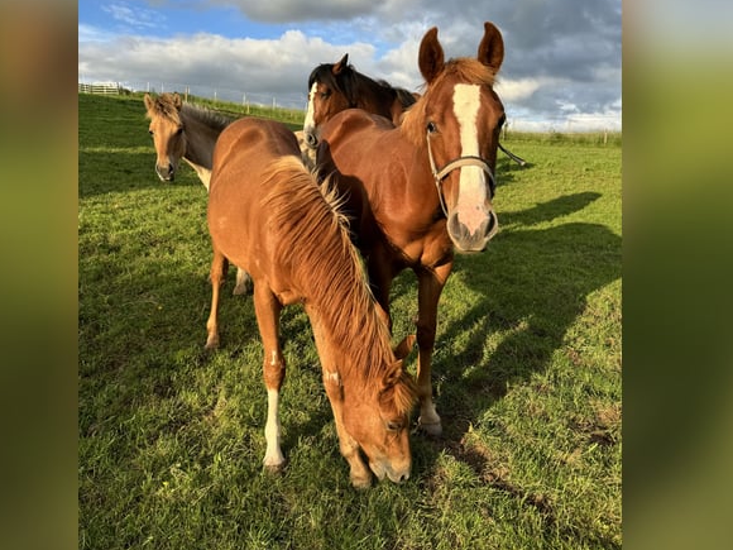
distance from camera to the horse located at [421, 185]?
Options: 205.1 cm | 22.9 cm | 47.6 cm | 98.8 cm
205.1 cm
